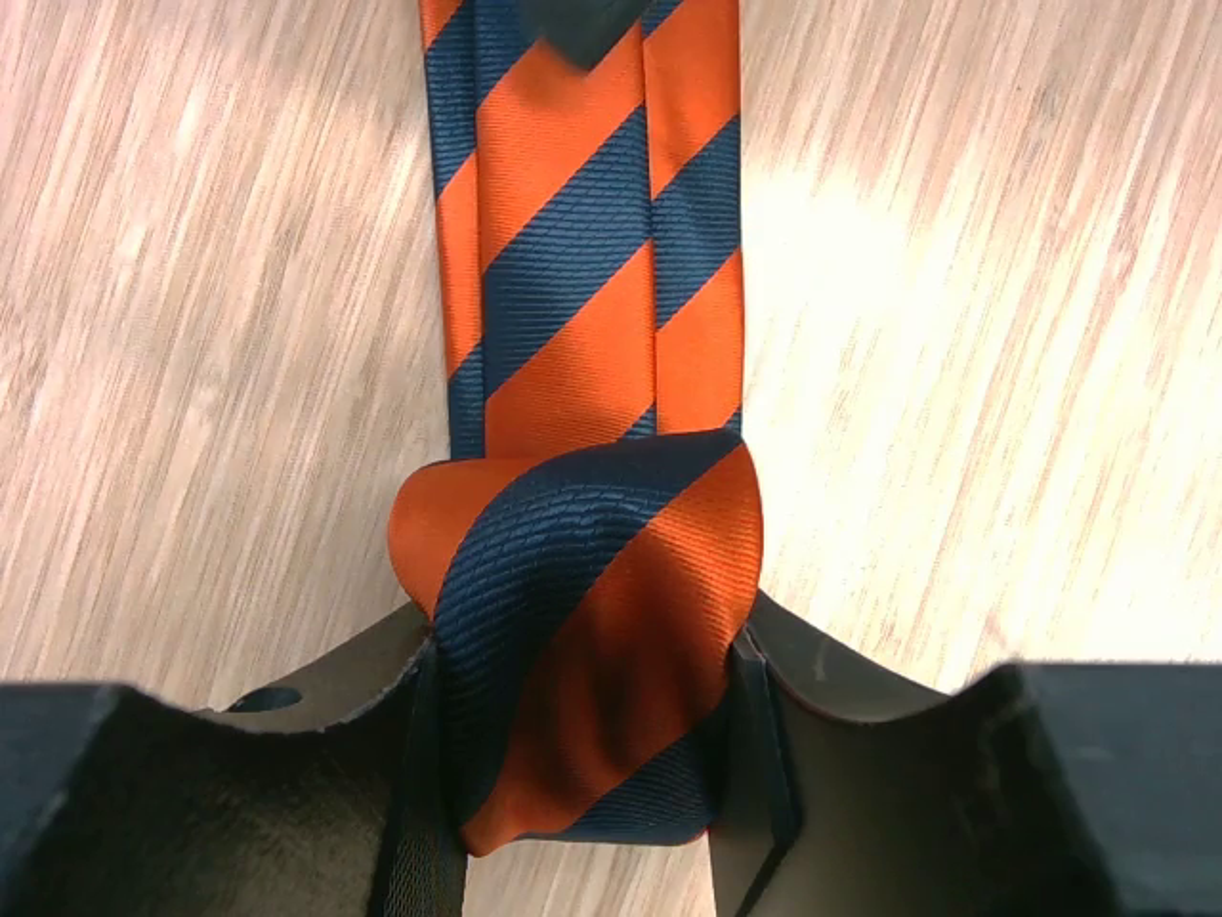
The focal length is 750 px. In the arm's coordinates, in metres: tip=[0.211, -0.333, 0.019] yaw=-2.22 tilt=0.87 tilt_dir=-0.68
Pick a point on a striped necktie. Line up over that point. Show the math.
Striped necktie: at (579, 554)
Spot straight below the gripper: (595, 554)
Error right in the image ≈ -0.004 m
Error up in the image ≈ 0.007 m
Image right, in the arm's axes = (cos(yaw), sin(yaw)) = (cos(-2.22), sin(-2.22)) = (-0.605, -0.797)
Image up, in the arm's axes = (-sin(yaw), cos(yaw)) = (0.797, -0.605)
Move = error right × image right + error up × image up = -0.004 × (-0.605, -0.797) + 0.007 × (0.797, -0.605) = (0.008, -0.001) m
Target = tip + move = (0.211, -0.333) + (0.008, -0.001) = (0.219, -0.334) m
Distance to move = √(0.008² + (-0.001)²) = 0.008 m
Lined up to begin with (within 0.02 m)? 0.008 < 0.02, so yes
